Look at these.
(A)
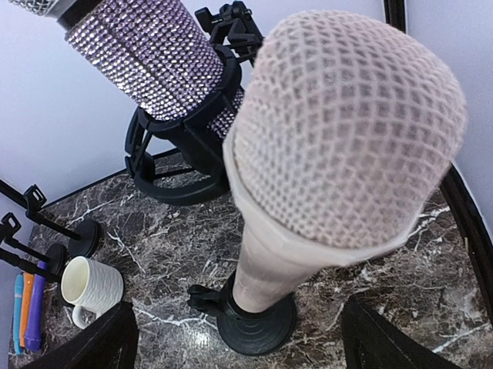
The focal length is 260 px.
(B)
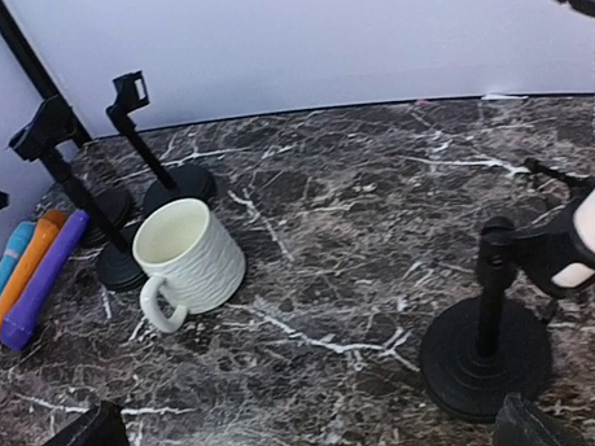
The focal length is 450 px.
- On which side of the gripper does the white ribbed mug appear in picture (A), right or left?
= left
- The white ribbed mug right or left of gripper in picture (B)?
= left
